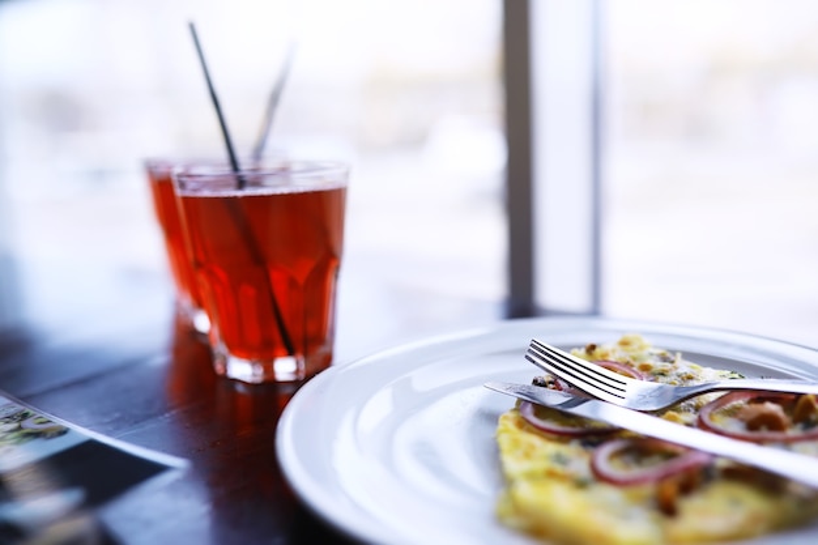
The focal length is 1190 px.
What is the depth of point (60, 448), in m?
0.495
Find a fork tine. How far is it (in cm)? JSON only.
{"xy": [575, 373], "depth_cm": 50.4}
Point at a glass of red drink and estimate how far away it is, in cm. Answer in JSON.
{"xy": [265, 263], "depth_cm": 58.1}
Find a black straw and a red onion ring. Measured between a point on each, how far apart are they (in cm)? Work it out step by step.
Black straw: at (233, 203), depth: about 56.7 cm
Red onion ring: at (644, 472), depth: about 43.4 cm
Difference in the image plane: about 20.0 cm
Depth difference = 56.7 - 43.4 = 13.3 cm
Total distance = sqrt(difference in the image plane^2 + depth difference^2) = sqrt(20.0^2 + 13.3^2) = 24.0 cm
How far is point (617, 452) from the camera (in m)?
0.450
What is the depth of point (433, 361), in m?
0.556
